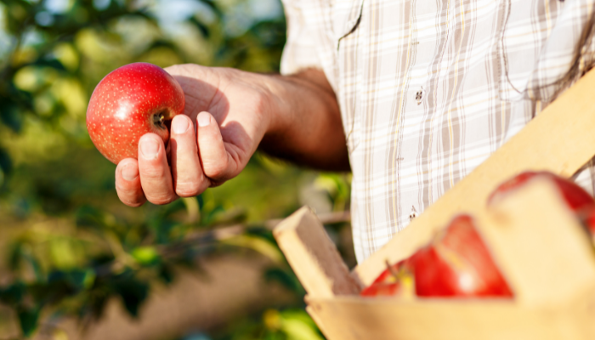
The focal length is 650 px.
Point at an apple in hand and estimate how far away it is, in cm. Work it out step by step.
Pixel: (132, 109)
Opposite edges: (94, 144), (168, 74)
Apparent size = sqrt((168 - 94)^2 + (144 - 74)^2) = 102 px
Real size ≈ 7.0 cm
Distance = focal length * real size / apparent size = 650 * 7.0 / 102 = 44.6 cm
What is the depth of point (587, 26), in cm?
31.8
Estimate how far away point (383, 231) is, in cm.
40.8
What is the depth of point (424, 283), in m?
0.263
